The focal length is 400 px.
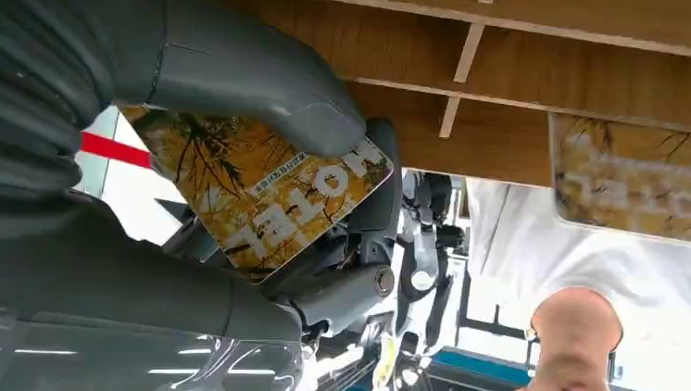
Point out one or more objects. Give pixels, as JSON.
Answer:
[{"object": "yellow card", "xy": [271, 194]}, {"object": "box wall", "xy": [568, 59]}]

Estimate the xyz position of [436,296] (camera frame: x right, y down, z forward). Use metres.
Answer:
(0.418, 0.464, 1.824)

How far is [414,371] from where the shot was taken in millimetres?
1941

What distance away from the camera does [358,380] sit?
4.755m

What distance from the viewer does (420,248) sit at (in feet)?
5.787

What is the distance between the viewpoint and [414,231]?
5.941ft

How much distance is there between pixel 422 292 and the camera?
174.2 centimetres

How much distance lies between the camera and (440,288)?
1855 mm

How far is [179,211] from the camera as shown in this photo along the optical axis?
4.135ft

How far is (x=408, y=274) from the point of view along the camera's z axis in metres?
1.775
